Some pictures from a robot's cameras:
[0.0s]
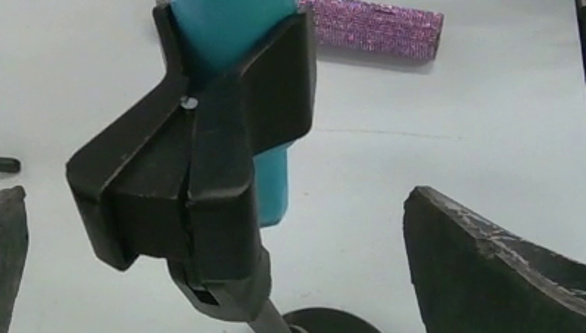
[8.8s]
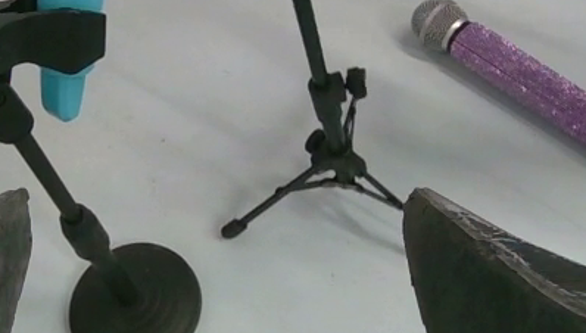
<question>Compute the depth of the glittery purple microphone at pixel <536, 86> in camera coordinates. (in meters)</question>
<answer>0.580 m.</answer>
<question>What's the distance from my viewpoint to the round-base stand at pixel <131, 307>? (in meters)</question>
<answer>0.501 m.</answer>
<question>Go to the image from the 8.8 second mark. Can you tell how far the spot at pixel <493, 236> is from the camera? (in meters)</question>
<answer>0.113 m.</answer>
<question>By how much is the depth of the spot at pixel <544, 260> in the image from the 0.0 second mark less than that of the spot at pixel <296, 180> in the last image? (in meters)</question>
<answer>0.432 m.</answer>
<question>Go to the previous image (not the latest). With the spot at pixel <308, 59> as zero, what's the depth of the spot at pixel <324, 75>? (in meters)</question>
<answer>0.348 m.</answer>
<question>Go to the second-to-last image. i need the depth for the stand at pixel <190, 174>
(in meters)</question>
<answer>0.131 m.</answer>
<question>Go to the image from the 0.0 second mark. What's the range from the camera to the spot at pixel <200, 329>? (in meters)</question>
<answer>0.429 m.</answer>
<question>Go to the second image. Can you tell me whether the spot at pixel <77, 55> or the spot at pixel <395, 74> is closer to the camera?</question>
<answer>The spot at pixel <77, 55>.</answer>
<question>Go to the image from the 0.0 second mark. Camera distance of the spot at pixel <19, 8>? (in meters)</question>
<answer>0.602 m.</answer>
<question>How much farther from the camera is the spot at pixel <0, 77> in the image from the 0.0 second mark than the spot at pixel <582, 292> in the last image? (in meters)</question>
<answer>0.472 m.</answer>
